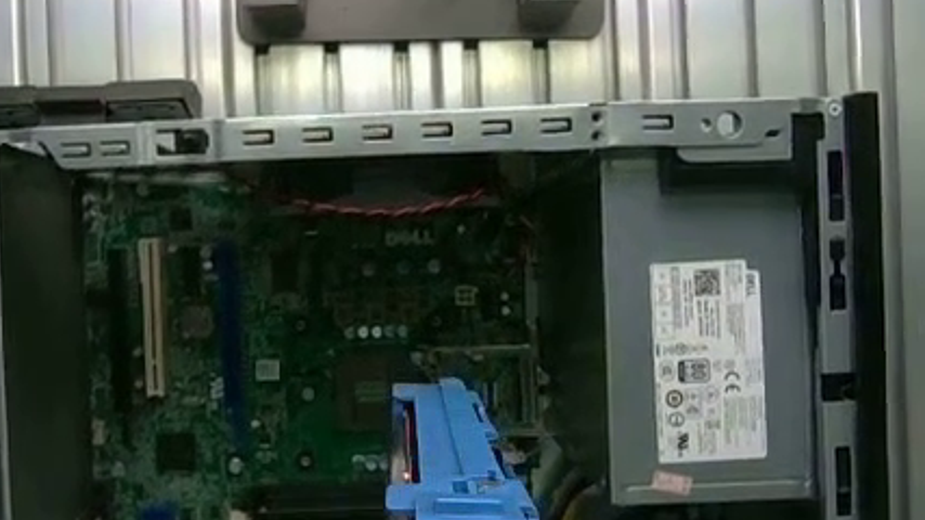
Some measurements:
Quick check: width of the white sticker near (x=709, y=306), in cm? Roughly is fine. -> 4 centimeters
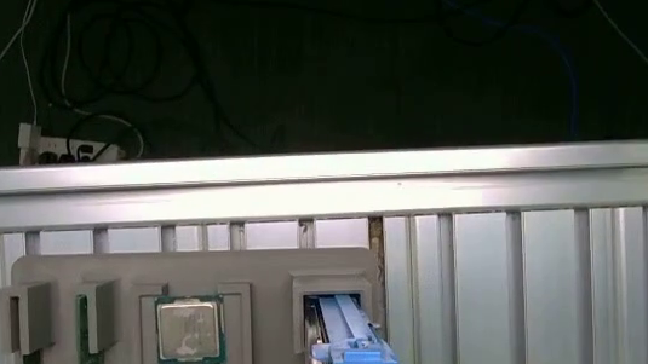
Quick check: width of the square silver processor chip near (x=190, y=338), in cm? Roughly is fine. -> 3 centimeters
